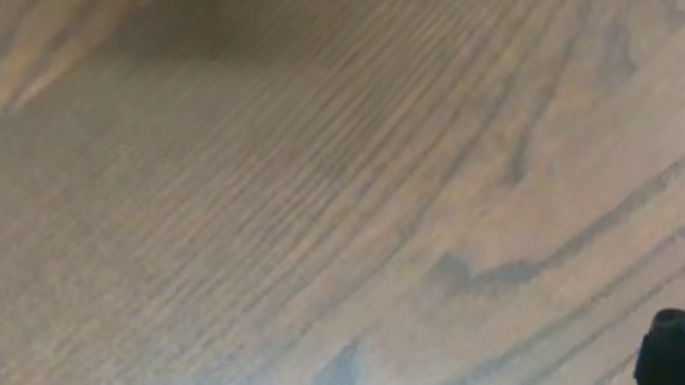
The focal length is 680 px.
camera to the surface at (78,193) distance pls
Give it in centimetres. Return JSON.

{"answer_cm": 31}

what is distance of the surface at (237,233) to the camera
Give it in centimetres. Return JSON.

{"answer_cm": 31}

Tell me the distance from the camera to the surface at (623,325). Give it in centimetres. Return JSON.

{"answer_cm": 31}

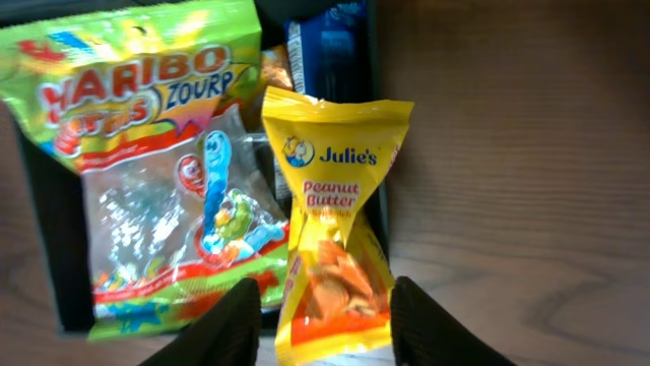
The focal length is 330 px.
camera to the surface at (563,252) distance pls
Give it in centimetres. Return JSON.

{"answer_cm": 23}

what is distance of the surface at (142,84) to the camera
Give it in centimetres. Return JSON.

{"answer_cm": 17}

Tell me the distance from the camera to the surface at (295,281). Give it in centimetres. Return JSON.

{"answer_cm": 15}

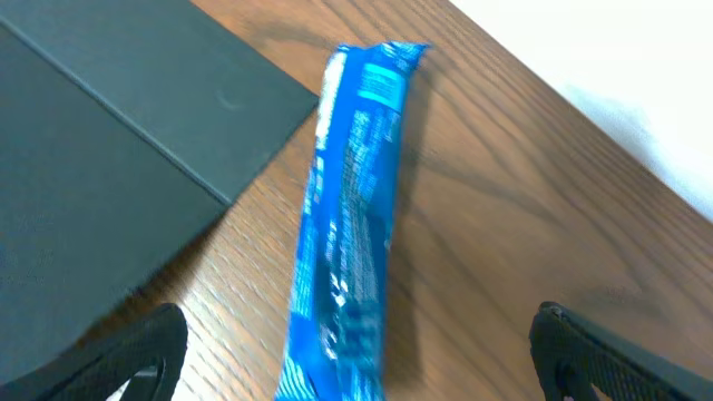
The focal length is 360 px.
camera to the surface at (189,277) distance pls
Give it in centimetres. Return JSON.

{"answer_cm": 19}

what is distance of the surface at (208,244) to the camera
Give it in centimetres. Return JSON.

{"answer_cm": 19}

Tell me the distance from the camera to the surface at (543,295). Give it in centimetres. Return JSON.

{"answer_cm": 20}

